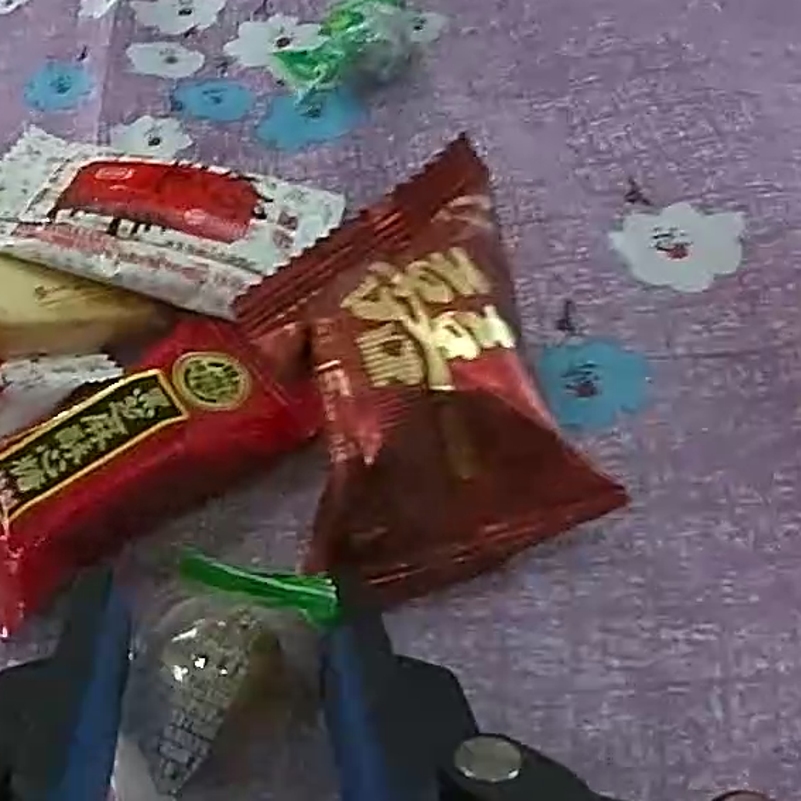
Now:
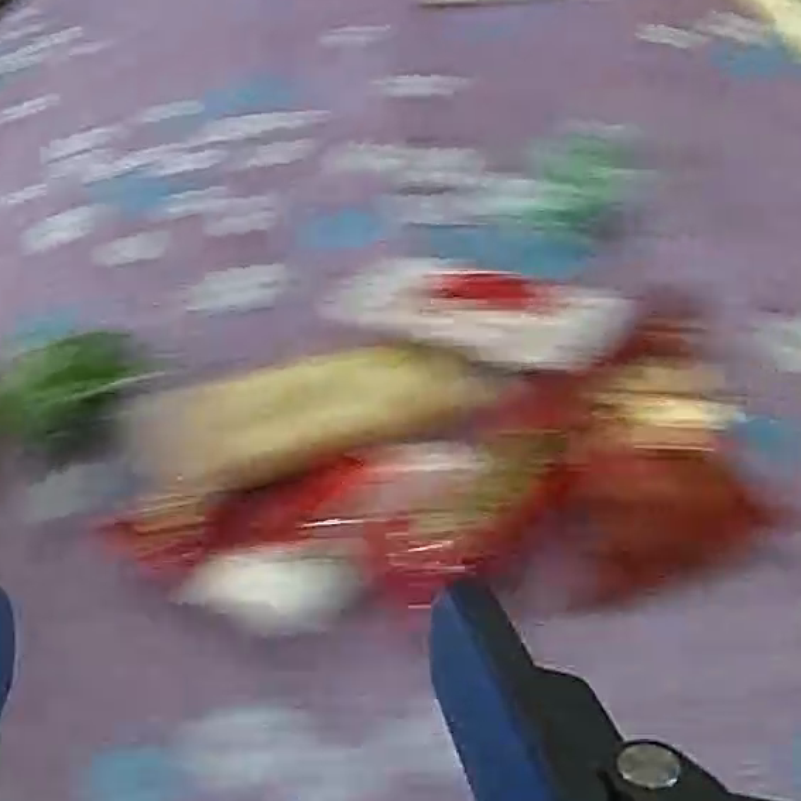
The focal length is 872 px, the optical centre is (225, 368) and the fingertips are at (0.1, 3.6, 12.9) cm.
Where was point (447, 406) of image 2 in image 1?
[115, 300]
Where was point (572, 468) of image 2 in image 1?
[302, 400]
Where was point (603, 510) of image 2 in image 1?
[348, 468]
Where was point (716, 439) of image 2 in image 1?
[524, 372]
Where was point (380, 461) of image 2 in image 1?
[7, 370]
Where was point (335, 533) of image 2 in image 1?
out of view
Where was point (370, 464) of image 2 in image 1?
out of view
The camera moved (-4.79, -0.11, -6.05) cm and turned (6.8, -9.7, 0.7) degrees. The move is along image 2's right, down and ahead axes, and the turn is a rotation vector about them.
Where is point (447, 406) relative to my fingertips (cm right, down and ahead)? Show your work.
Match in image 1: (115, 300)
Lens distortion: small
With the camera's turn undone = (115, 300) rotated by (-6.8, 9.7, -0.7) degrees = (263, 404)
Shift in x = 263 − 447 = -184 px
Pixels from centre = 263 − 225 = 38 px
Depth = (focal length × move right − pixels from centre × move ahead) / shift = (872 × (-4.79) − 38 × (-6.05)) / (-184) = (-4176.88 − (-229.9)) / (-184) = -3946.98 / (-184) = 21.5 cm
Right of the camera = (x − centre x) × depth / focal length = (447 − 225) × 21.5 / 872 = 5.5 cm
Down from the camera = (y − centre y) × depth / focal length = (406 − 368) × 21.5 / 872 = 0.9 cm
Offset = (right, down, depth) − fingertips = (5.5, 0.9, 21.5) − (0.1, 3.6, 12.9) = (5.4, -2.7, 8.6) cm
Between the fingers? no
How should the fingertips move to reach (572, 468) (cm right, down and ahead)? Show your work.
Match in image 1: (302, 400)
Lens distortion: too large to triangulate
Depth ≈ 18.4 cm
Right of the camera ≈ 7.8 cm
Down from the camera ≈ 2.2 cm
Offset = (right, down, depth) − fingertips = (7.8, 2.2, 18.4) − (0.1, 3.6, 12.9) = (7.7, -1.4, 5.5) cm
Between the fingers? no
